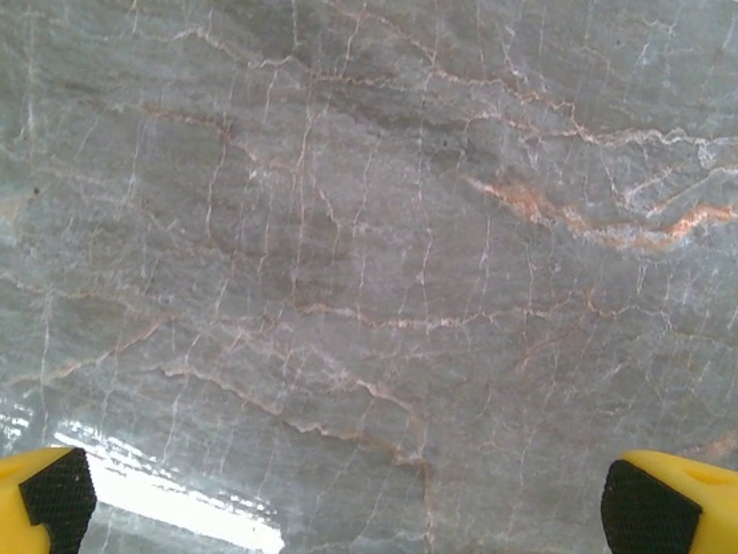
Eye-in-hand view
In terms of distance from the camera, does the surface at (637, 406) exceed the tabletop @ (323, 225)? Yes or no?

yes

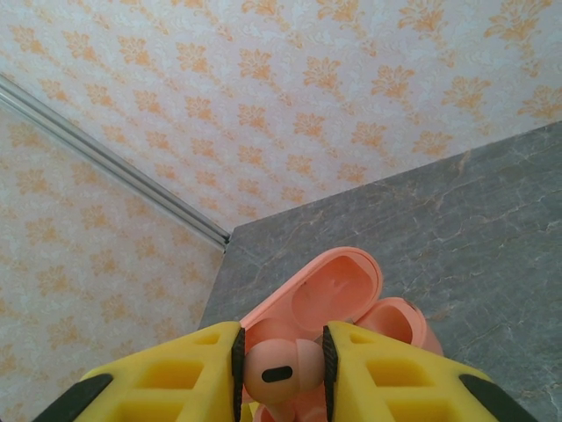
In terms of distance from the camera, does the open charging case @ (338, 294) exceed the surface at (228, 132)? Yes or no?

no

